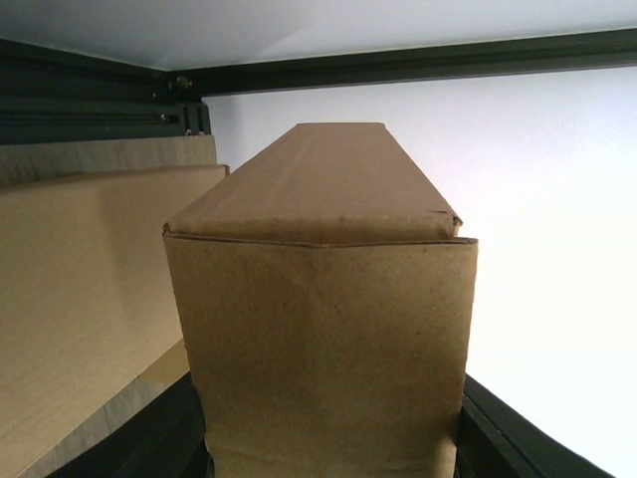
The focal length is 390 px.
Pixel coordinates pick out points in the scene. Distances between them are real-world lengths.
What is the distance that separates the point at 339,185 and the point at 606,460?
634 millimetres

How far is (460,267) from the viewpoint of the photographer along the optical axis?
62mm

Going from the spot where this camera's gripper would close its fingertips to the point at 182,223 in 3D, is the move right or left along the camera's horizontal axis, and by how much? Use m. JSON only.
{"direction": "left", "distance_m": 0.024}

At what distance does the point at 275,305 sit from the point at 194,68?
1.494 ft

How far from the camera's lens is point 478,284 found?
1.559ft

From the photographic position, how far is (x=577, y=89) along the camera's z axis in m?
0.399

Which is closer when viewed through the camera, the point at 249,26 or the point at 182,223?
the point at 182,223

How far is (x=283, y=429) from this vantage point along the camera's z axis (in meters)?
0.075

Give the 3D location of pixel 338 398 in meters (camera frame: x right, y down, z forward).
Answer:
(0.003, 0.029, 0.071)

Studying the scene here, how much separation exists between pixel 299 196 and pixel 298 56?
1.271ft

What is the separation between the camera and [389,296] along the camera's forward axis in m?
0.064

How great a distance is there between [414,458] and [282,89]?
43.9 centimetres

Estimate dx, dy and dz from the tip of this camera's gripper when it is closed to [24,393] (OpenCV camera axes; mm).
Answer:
(-100, 16, 33)

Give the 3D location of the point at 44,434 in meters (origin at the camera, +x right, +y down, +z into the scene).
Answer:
(-0.098, 0.068, 0.136)

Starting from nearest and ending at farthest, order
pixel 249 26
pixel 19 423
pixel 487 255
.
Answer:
1. pixel 19 423
2. pixel 249 26
3. pixel 487 255

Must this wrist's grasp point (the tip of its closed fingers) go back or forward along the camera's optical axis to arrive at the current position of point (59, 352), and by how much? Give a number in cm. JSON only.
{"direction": "forward", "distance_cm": 4.6}

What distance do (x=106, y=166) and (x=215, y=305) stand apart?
0.287 meters

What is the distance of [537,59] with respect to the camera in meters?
0.378

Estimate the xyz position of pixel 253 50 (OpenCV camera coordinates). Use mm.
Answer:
(-67, -187, 378)

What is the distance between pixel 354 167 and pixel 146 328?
0.469ft

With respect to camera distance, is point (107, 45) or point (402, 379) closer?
point (402, 379)

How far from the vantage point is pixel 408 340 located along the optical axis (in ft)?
0.219

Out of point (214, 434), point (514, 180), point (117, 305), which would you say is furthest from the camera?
point (514, 180)

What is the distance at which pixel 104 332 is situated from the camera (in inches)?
6.36

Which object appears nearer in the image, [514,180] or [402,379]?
[402,379]

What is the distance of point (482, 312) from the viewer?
1.588 ft

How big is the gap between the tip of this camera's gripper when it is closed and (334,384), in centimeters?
2.6
